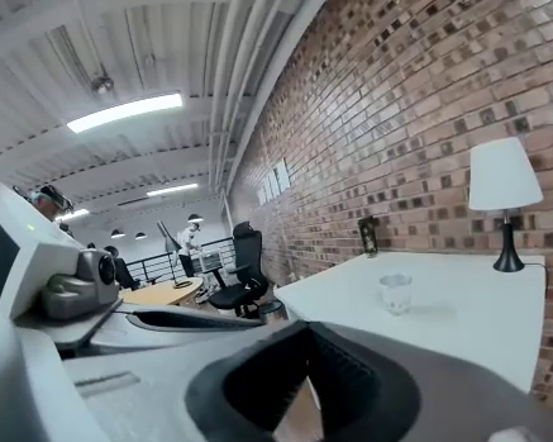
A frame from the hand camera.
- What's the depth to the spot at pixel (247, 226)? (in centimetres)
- 208.7 centimetres.
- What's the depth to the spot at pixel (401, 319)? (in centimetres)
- 34.5 centimetres.
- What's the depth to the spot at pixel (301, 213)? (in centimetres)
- 172.4 centimetres.
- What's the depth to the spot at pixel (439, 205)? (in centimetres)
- 58.6 centimetres.
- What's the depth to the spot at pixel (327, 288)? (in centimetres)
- 67.5 centimetres.
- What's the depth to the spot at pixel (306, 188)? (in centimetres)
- 155.6 centimetres.
